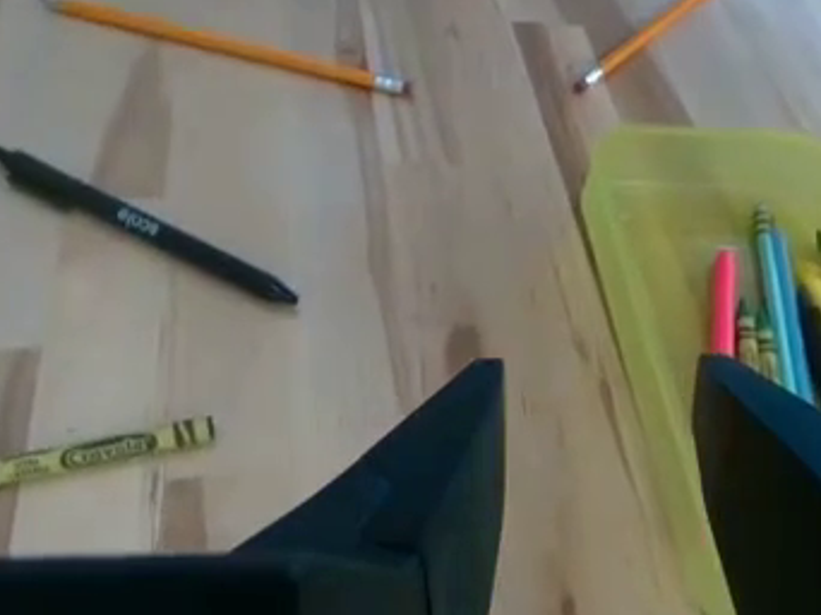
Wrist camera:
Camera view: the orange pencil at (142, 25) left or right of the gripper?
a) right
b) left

b)

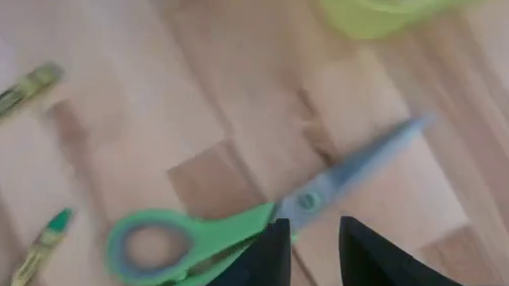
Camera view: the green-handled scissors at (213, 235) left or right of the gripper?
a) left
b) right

a)

